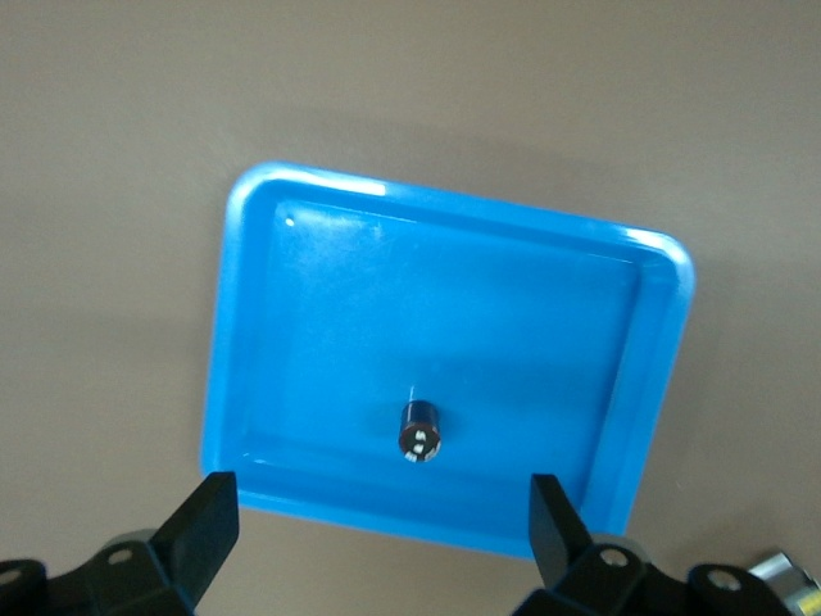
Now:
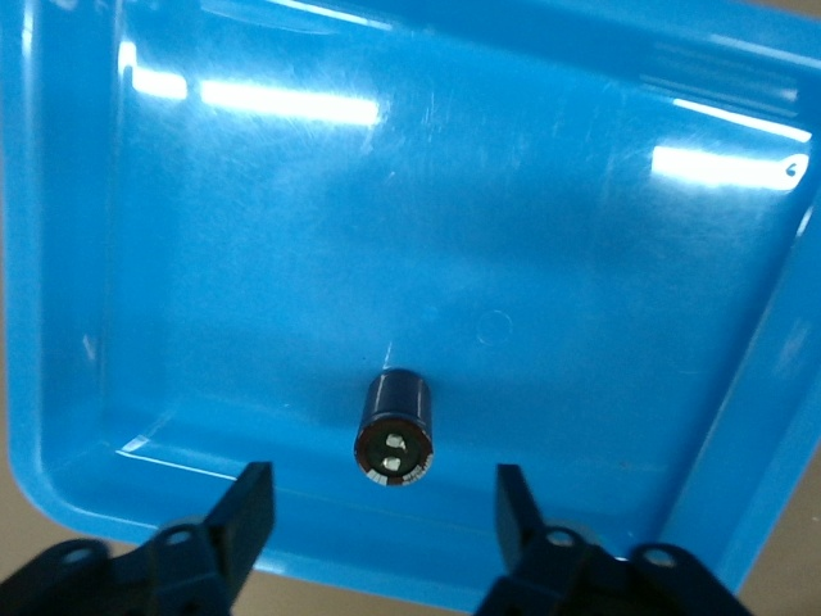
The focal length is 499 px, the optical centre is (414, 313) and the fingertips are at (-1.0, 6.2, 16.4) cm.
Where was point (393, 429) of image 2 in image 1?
[418, 429]
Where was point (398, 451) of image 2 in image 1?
[421, 441]
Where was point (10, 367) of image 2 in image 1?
[208, 406]
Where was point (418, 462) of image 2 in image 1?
[433, 446]
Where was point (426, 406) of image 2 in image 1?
[436, 418]
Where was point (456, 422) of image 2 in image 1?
[453, 430]
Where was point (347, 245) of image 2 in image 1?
[387, 332]
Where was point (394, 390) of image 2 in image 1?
[417, 409]
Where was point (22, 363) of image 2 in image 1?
[214, 404]
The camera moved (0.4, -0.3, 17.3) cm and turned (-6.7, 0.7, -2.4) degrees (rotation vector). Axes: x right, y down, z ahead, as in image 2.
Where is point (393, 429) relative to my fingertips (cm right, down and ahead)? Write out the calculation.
In image 1: (418, 429)
Lens distortion: small
With the camera's turn undone = (418, 429) rotated by (6.7, -0.7, 2.4) degrees = (408, 369)
Shift in y = 369 − 429 = -60 px
Pixels from centre = 369 − 313 = 56 px
Depth = (focal length × move down − pixels from centre × move ahead) / shift = (499 × (-0.3) − 56 × 17.3) / (-60) = (-149.7 − 968.8) / (-60) = -1118.5 / (-60) = 18.6 cm
Right of the camera = (x − centre x) × depth / focal length = (393 − 414) × 18.6 / 499 = -0.8 cm
Down from the camera = (y − centre y) × depth / focal length = (429 − 313) × 18.6 / 499 = 4.3 cm
Offset = (right, down, depth) − fingertips = (-0.8, 4.3, 18.6) − (-1.0, 6.2, 16.4) = (0.2, -1.9, 2.2) cm
Is that point where the fingertips would close? no
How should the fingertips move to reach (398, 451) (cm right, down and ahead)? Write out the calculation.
In image 1: (421, 441)
Lens distortion: small
With the camera's turn undone = (421, 441) rotated by (6.7, -0.7, 2.4) degrees = (411, 380)
Shift in y = 380 − 451 = -71 px
Pixels from centre = 380 − 313 = 67 px
Depth = (focal length × move down − pixels from centre × move ahead) / shift = (499 × (-0.3) − 67 × 17.3) / (-71) = (-149.7 − 1159.1) / (-71) = -1308.8 / (-71) = 18.4 cm
Right of the camera = (x − centre x) × depth / focal length = (398 − 414) × 18.4 / 499 = -0.6 cm
Down from the camera = (y − centre y) × depth / focal length = (451 − 313) × 18.4 / 499 = 5.1 cm
Offset = (right, down, depth) − fingertips = (-0.6, 5.1, 18.4) − (-1.0, 6.2, 16.4) = (0.4, -1.1, 2.0) cm
Is that point where the fingertips would close? no
